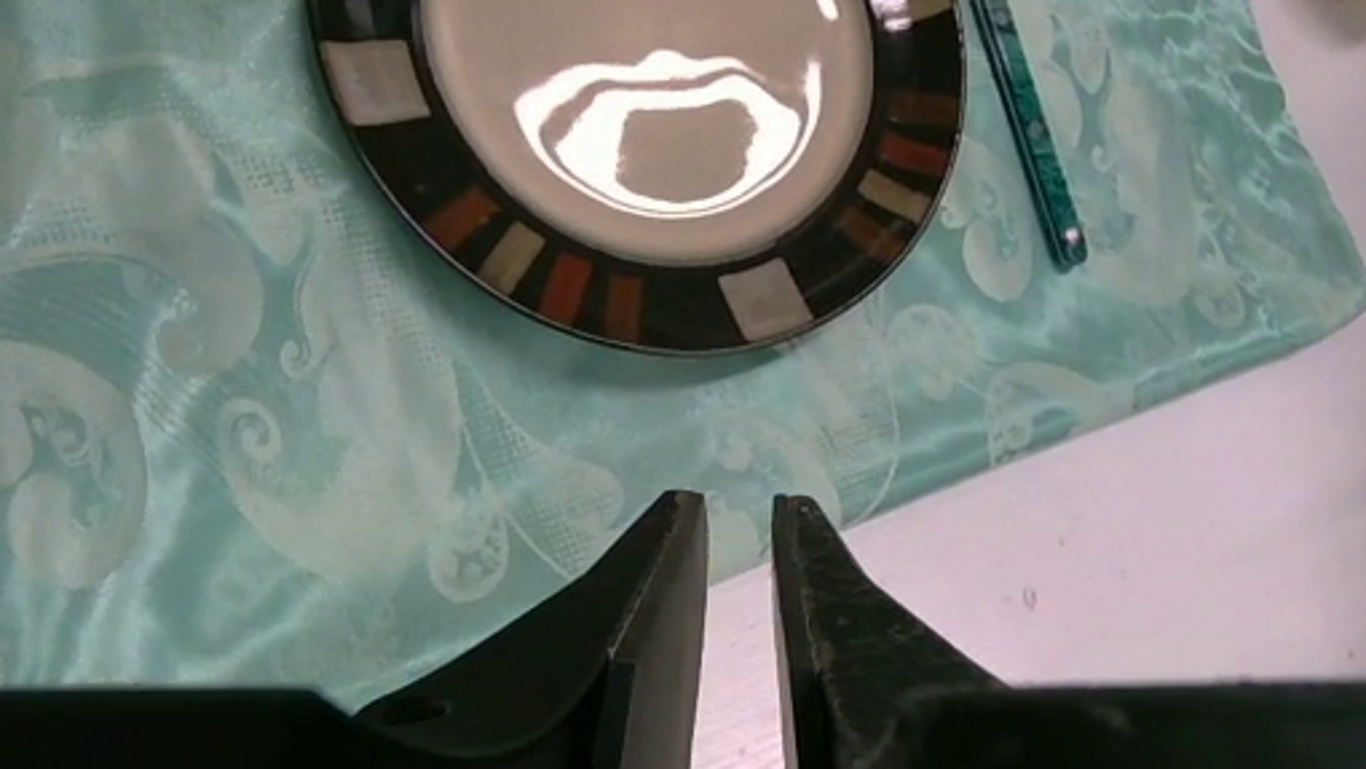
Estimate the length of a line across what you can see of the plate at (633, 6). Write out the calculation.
True size: about 21.9 cm
Edge pixels: (317, 46), (960, 46)
Size in pixels = 960 - 317 = 643 px
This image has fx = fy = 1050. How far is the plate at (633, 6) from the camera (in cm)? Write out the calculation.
Depth = focal length * true size / size in pixels = 1050 * 21.9 / 643 = 35.8 cm
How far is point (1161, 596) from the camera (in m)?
0.430
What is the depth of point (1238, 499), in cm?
45.1
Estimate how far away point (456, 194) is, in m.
0.317
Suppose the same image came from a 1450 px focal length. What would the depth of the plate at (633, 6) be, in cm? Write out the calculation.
Depth = focal length * true size / size in pixels = 1450 * 21.9 / 643 = 49.4 cm
